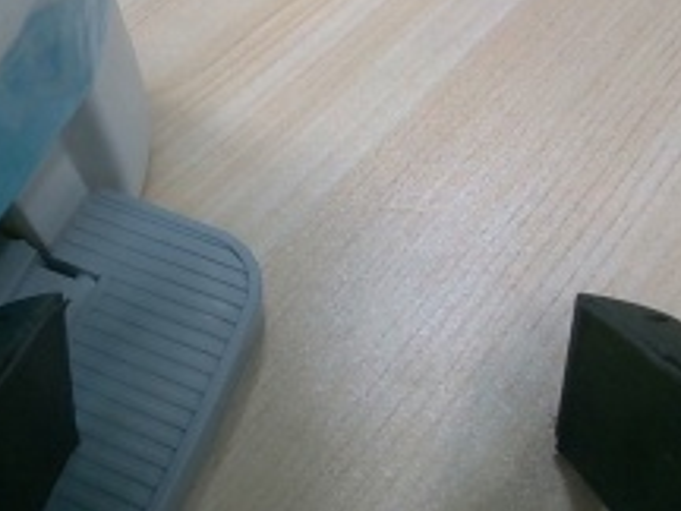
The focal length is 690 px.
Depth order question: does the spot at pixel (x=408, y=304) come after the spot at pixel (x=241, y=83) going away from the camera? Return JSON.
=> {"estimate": false}
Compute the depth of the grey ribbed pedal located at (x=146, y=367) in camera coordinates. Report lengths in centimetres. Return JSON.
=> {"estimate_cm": 10.7}
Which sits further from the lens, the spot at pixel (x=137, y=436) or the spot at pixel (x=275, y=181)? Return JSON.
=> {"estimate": "spot at pixel (x=275, y=181)"}
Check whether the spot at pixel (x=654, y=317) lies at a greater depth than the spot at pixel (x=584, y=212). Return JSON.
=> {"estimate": false}
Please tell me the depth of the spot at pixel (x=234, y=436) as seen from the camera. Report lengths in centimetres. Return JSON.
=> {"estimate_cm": 11.1}
